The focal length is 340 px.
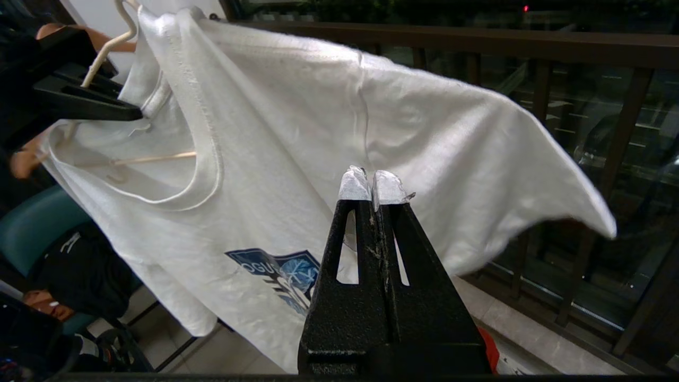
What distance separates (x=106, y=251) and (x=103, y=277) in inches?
3.06

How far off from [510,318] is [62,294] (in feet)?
3.808

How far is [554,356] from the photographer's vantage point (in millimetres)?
872

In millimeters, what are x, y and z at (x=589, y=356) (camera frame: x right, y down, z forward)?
(623, 416, 848)

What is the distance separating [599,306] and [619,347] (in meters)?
0.096

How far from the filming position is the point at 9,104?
26.4cm

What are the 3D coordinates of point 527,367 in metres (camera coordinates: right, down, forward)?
(0.464, 0.440, 0.843)

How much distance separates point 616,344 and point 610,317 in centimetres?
6.0

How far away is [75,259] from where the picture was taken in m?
0.857

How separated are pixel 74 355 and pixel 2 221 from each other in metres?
0.605

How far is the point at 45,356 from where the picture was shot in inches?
19.33

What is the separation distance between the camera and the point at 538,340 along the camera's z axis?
905 mm

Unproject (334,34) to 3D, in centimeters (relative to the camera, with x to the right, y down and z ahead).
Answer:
(-1.6, -37.1, 80.6)

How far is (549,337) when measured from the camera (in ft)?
2.962

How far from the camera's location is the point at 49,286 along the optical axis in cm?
80.8

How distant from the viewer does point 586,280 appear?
0.797m

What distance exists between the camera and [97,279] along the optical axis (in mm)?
844
